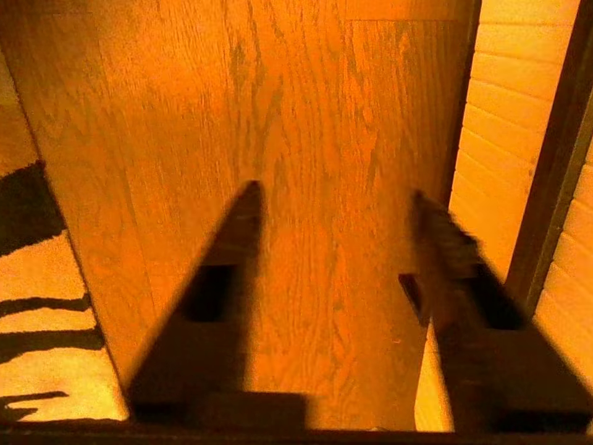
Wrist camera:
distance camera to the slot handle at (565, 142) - 8.7 inches.
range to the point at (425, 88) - 17.3 inches.
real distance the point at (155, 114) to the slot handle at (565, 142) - 14.9 inches.
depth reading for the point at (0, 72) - 15.7 inches.
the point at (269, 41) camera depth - 16.1 inches.
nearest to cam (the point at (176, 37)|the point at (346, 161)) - The point at (176, 37).
